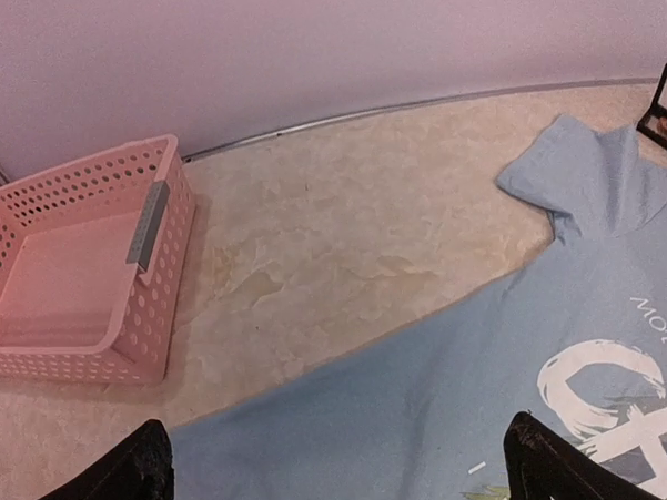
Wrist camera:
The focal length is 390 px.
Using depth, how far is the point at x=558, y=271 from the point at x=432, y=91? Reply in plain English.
A straight line from the point at x=558, y=271 to the point at x=432, y=91 would be 283 millimeters long.
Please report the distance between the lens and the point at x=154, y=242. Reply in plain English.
The point at x=154, y=242 is at a depth of 264 millimeters.
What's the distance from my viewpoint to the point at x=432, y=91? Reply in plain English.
By my estimate, the point at x=432, y=91 is 452 millimeters from the camera.
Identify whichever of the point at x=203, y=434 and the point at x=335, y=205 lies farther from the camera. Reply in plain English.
Between the point at x=203, y=434 and the point at x=335, y=205, the more distant from the lens is the point at x=335, y=205.
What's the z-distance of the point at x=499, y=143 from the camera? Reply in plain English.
The point at x=499, y=143 sits 377 millimeters from the camera.
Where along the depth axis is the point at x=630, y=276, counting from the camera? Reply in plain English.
The distance between the lens and the point at x=630, y=276 is 262 millimeters.
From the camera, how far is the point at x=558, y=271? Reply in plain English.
From the lens, the point at x=558, y=271 is about 276 millimeters away.
